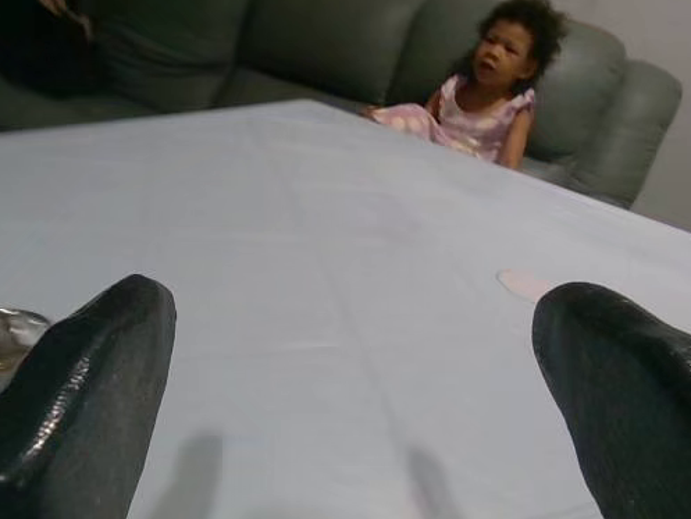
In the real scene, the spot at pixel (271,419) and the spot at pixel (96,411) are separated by 16.5 cm, point to point.
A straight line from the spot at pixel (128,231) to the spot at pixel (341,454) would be 19.5 cm long.
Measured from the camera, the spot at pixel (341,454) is 21.7 cm away.
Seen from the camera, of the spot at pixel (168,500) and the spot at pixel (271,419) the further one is the spot at pixel (271,419).
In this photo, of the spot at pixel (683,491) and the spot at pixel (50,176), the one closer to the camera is the spot at pixel (683,491).
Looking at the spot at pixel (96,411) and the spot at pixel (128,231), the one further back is the spot at pixel (128,231).
